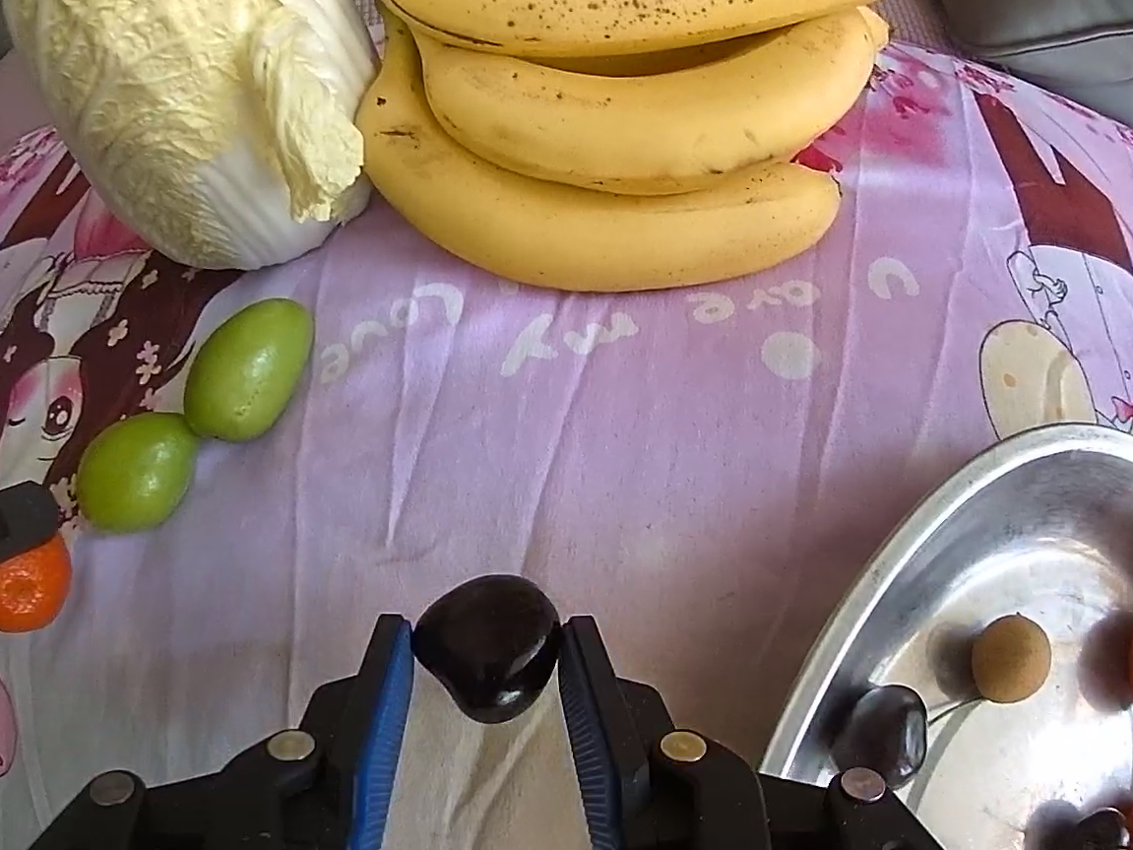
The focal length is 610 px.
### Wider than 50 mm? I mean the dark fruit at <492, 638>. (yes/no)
No.

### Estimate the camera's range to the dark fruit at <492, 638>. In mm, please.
Around 116 mm.

